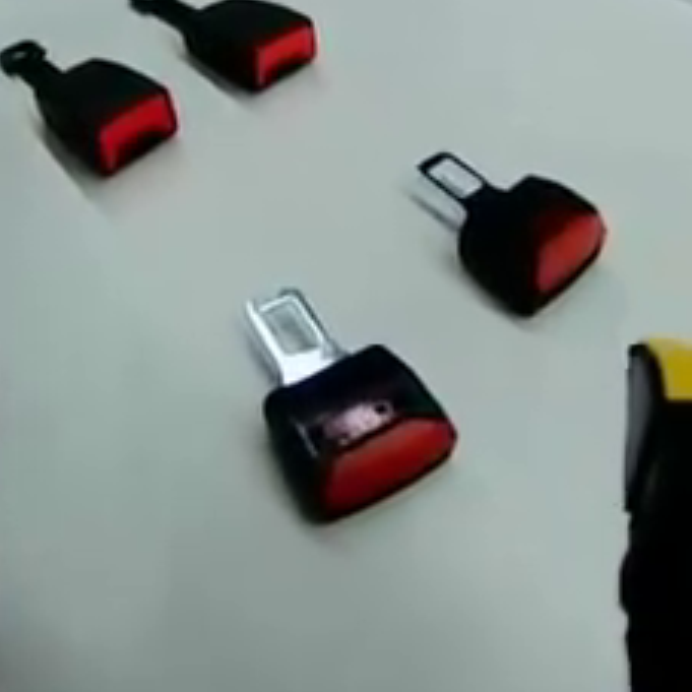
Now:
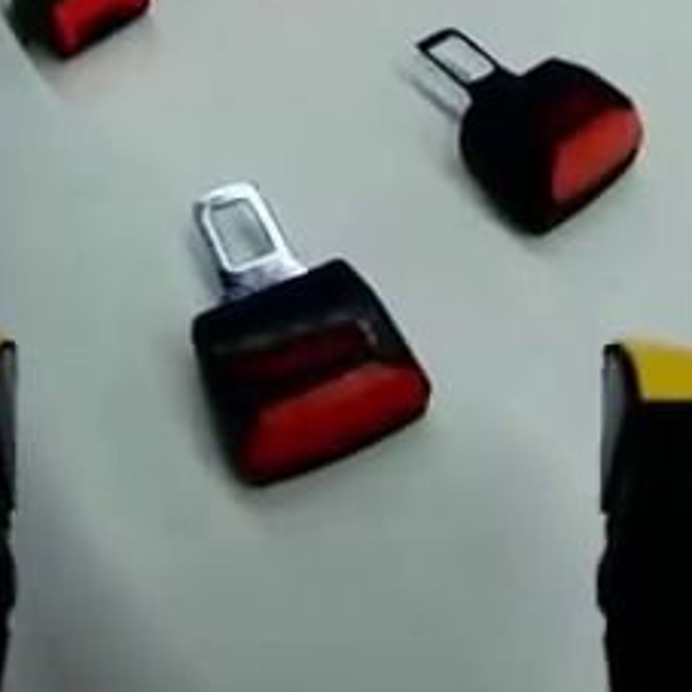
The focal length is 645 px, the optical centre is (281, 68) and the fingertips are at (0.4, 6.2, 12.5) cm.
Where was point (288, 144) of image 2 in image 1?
[310, 253]
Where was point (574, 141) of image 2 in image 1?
[553, 242]
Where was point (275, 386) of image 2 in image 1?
[334, 444]
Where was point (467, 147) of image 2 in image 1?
[465, 251]
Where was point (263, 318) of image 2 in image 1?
[322, 393]
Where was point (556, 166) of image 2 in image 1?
[539, 262]
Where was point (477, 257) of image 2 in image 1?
[477, 336]
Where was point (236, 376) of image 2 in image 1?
[302, 438]
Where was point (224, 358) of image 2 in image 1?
[292, 425]
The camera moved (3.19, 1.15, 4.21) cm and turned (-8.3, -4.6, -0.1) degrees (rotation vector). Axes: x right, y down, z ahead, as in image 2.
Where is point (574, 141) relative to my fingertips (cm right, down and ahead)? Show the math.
In image 1: (553, 242)
Lens distortion: too large to triangulate
Depth by eye ≈ 17.8 cm
Right of the camera ≈ 8.8 cm
Down from the camera ≈ 2.2 cm
From the fingertips = (right, down, depth) − fingertips = (8.8, 2.2, 17.8) − (0.4, 6.2, 12.5) = (8.4, -4.0, 5.3) cm
Between the fingers? no
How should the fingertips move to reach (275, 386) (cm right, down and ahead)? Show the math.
In image 1: (334, 444)
Lens distortion: too large to triangulate
Depth by eye ≈ 13.5 cm
Right of the camera ≈ -0.1 cm
Down from the camera ≈ 7.3 cm
From the fingertips = (right, down, depth) − fingertips = (-0.1, 7.3, 13.5) − (0.4, 6.2, 12.5) = (-0.5, 1.1, 1.0) cm
Between the fingers? maybe
